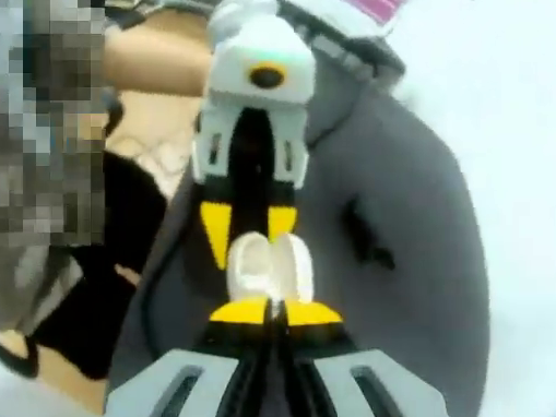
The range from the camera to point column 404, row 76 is 97.5 centimeters.
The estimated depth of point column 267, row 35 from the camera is 10.8 centimeters.
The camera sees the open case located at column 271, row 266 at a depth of 15.3 centimeters.
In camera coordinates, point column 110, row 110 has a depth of 35.8 centimeters.
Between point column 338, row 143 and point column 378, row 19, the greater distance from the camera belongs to point column 378, row 19.
